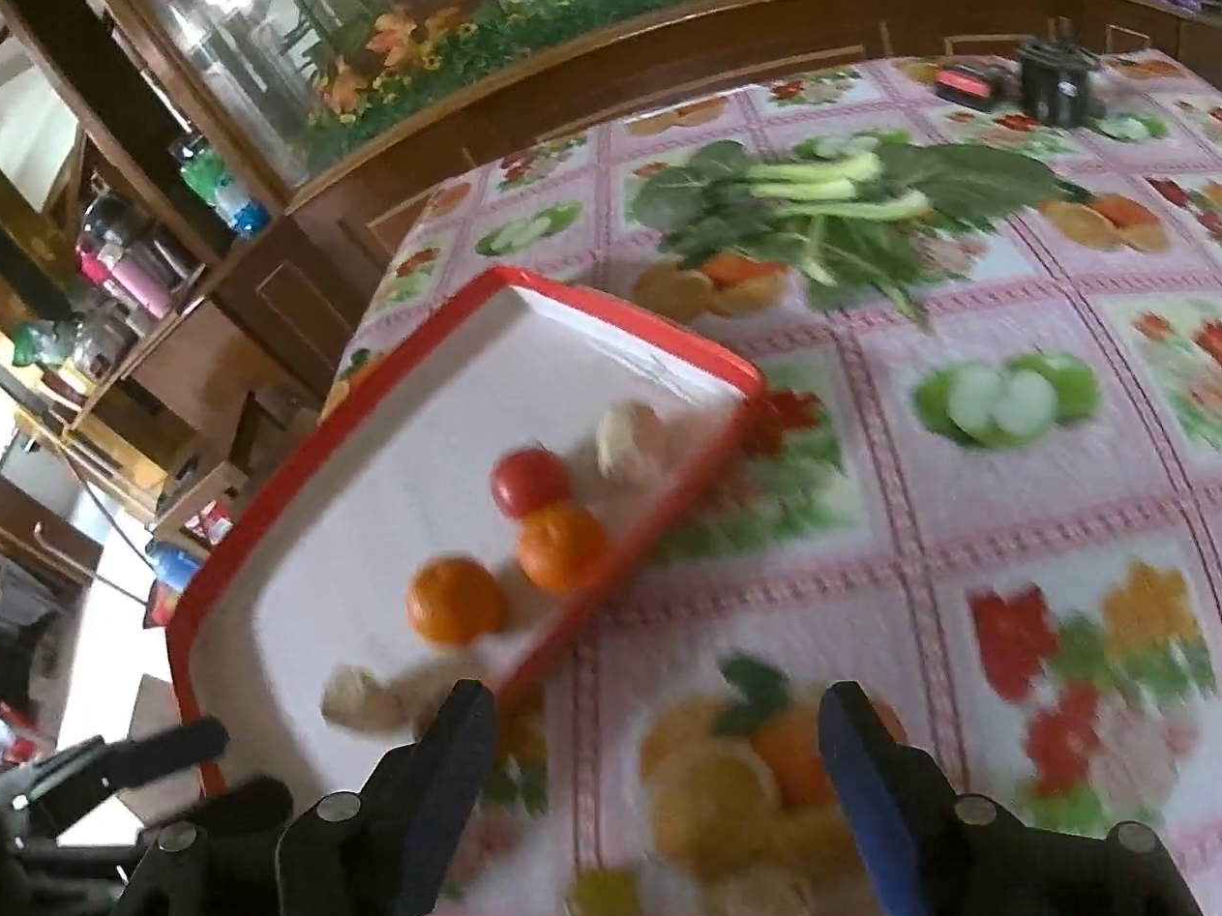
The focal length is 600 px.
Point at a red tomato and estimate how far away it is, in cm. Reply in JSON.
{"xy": [528, 478], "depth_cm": 22.3}
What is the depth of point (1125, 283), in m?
0.21
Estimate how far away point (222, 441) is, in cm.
106.9
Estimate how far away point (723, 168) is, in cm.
31.3
